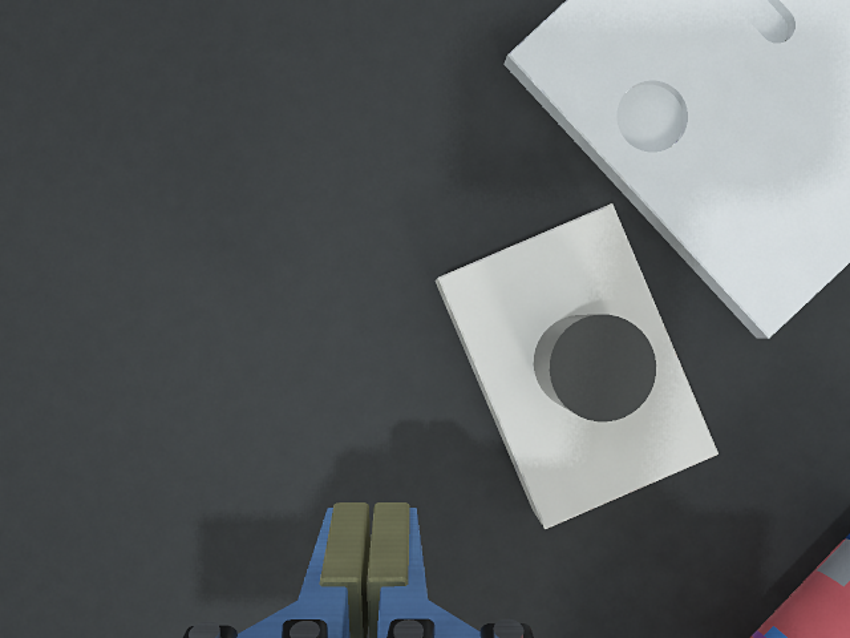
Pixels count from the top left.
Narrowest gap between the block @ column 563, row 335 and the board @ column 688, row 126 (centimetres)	1.0
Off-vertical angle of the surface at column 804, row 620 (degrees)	9
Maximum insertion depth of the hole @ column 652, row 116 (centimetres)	0.3
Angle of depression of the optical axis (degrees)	89
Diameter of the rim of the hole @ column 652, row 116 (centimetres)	2.0
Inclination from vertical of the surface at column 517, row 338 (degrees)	90
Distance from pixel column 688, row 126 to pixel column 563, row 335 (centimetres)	7.8
